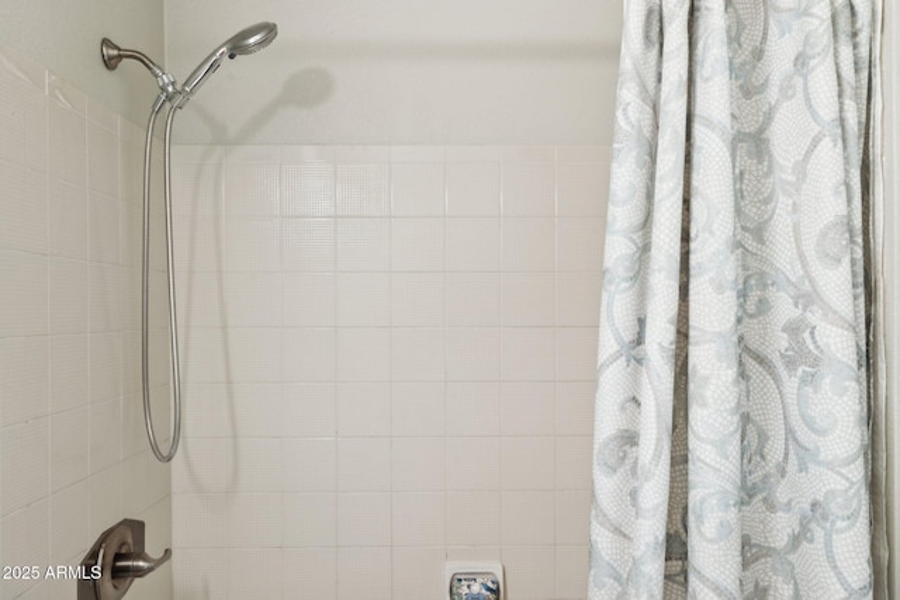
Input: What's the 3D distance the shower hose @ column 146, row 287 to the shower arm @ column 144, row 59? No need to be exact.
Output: 0.4 metres
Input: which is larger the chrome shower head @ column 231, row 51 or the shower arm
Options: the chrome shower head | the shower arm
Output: the chrome shower head
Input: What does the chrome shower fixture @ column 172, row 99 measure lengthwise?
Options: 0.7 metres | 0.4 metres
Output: 0.7 metres
